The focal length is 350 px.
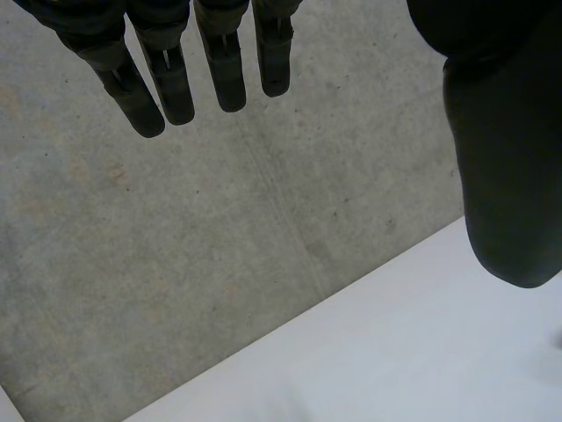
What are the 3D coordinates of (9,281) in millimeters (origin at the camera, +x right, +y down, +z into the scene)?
(-457, 114, 572)

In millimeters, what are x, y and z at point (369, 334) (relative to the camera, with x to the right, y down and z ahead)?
(139, 192, 547)

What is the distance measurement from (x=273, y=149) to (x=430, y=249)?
396 mm

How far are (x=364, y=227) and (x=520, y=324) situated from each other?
0.36 metres

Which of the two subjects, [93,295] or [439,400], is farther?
[93,295]

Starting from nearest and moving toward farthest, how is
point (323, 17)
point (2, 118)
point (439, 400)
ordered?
1. point (439, 400)
2. point (2, 118)
3. point (323, 17)

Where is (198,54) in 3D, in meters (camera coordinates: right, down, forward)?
(-0.157, -0.299, 0.641)

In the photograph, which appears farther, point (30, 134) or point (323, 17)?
point (323, 17)

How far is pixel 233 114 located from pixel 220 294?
0.35 m

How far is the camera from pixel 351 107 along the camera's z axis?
73.1 cm

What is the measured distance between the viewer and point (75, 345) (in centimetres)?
60.4

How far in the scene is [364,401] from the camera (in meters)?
0.42

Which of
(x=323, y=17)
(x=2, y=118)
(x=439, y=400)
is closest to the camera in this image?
(x=439, y=400)

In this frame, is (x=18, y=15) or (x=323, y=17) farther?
(x=323, y=17)

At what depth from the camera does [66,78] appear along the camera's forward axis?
1.918 ft

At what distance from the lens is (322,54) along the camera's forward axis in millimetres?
709

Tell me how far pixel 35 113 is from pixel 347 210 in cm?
60.0

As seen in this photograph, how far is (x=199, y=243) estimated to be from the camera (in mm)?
656

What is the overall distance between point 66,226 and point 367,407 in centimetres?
55.2

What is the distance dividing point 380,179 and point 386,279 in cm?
21.6

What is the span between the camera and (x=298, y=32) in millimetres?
694

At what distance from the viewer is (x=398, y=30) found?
2.477 feet

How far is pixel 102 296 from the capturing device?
2.011 ft
